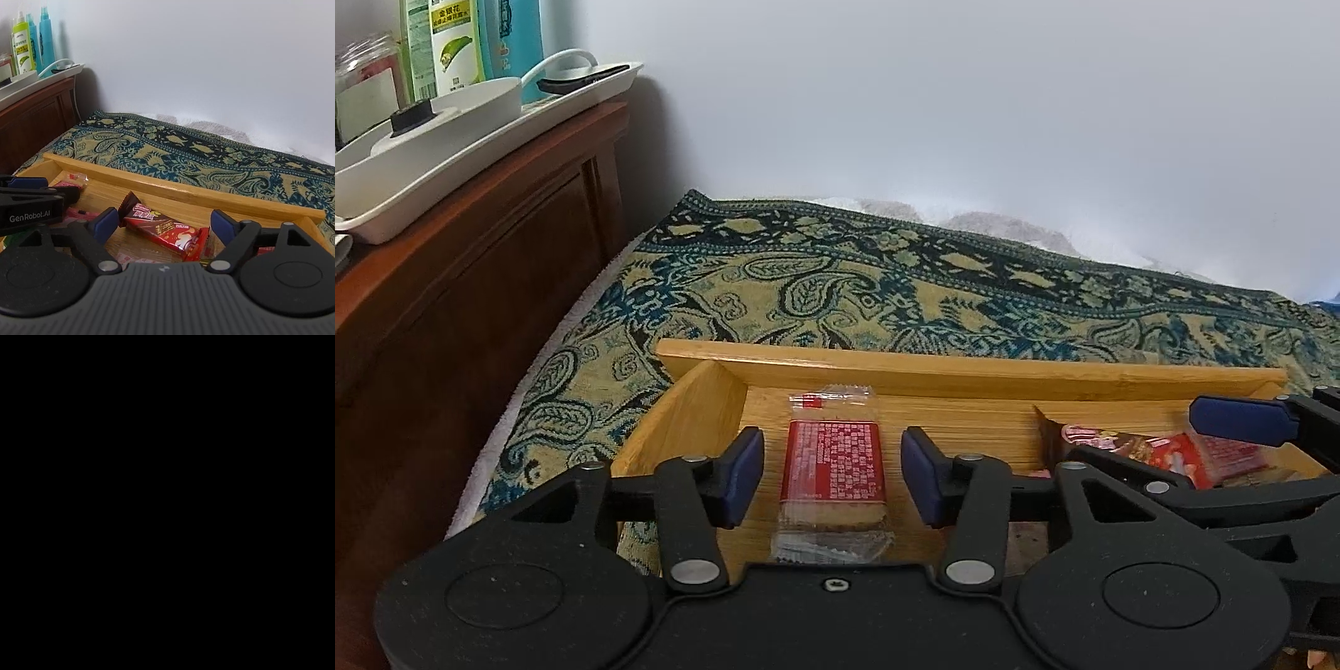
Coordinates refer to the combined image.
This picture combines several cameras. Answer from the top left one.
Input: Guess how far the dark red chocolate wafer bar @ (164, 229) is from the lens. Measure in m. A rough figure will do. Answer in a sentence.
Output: The depth of the dark red chocolate wafer bar @ (164, 229) is 0.16 metres.
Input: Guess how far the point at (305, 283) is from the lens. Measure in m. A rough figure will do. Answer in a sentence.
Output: The depth of the point at (305, 283) is 0.04 metres.
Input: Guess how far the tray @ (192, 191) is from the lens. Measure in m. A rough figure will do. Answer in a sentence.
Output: The depth of the tray @ (192, 191) is 0.19 metres.
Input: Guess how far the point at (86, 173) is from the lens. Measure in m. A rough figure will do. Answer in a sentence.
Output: The depth of the point at (86, 173) is 0.23 metres.
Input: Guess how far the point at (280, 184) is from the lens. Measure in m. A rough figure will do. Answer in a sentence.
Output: The depth of the point at (280, 184) is 0.23 metres.
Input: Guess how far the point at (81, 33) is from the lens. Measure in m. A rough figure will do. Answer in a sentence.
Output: The depth of the point at (81, 33) is 0.37 metres.
